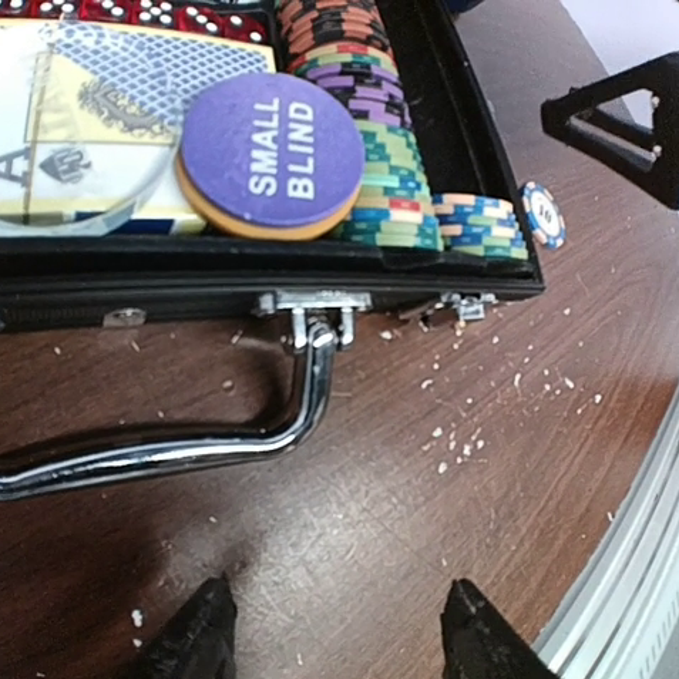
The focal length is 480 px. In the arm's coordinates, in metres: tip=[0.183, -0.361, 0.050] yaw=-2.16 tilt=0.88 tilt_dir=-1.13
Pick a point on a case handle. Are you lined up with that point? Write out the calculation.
Case handle: pixel (80, 461)
Spot straight below the gripper: (262, 574)
Gap right in the picture ≈ -0.052 m
Gap up in the picture ≈ 0.028 m
Picture right, in the arm's axes = (cos(yaw), sin(yaw)) = (cos(-2.16), sin(-2.16)) = (-0.556, -0.831)
Picture up, in the arm's axes = (-sin(yaw), cos(yaw)) = (0.831, -0.556)
Move = gap right * picture right + gap up * picture up = -0.052 * (-0.556, -0.831) + 0.028 * (0.831, -0.556) = (0.052, 0.028) m
Goal = tip + move = (0.183, -0.361) + (0.052, 0.028) = (0.235, -0.333) m
Distance to move = sqrt(0.052^2 + 0.028^2) = 0.059 m
Lined up (within 0.02 m)? 0.059 >= 0.02, so no
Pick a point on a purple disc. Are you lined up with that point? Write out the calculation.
Purple disc: pixel (272, 150)
Spot straight below the gripper: (262, 574)
Gap right in the picture ≈ -0.022 m (measured in the arm's xy plane; from this camera angle, the point appears right of the landing spot)
Gap up in the picture ≈ 0.102 m
Picture right, in the arm's axes = (cos(yaw), sin(yaw)) = (cos(-2.16), sin(-2.16)) = (-0.556, -0.831)
Picture up, in the arm's axes = (-sin(yaw), cos(yaw)) = (0.831, -0.556)
Move = gap right * picture right + gap up * picture up = -0.022 * (-0.556, -0.831) + 0.102 * (0.831, -0.556) = (0.097, -0.038) m
Goal = tip + move = (0.183, -0.361) + (0.097, -0.038) = (0.280, -0.399) m
Distance to move = sqrt(0.097^2 + (-0.038)^2) = 0.104 m
Lined up (within 0.02 m)? 0.104 >= 0.02, so no
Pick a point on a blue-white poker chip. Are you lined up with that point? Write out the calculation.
Blue-white poker chip: pixel (544, 217)
Spot straight below the gripper: (262, 574)
Gap right in the picture ≈ 0.156 m
Gap up in the picture ≈ 0.171 m
Picture right, in the arm's axes = (cos(yaw), sin(yaw)) = (cos(-2.16), sin(-2.16)) = (-0.556, -0.831)
Picture up, in the arm's axes = (-sin(yaw), cos(yaw)) = (0.831, -0.556)
Move = gap right * picture right + gap up * picture up = 0.156 * (-0.556, -0.831) + 0.171 * (0.831, -0.556) = (0.055, -0.225) m
Goal = tip + move = (0.183, -0.361) + (0.055, -0.225) = (0.238, -0.586) m
Distance to move = sqrt(0.055^2 + (-0.225)^2) = 0.232 m
Lined up (within 0.02 m)? 0.232 >= 0.02, so no
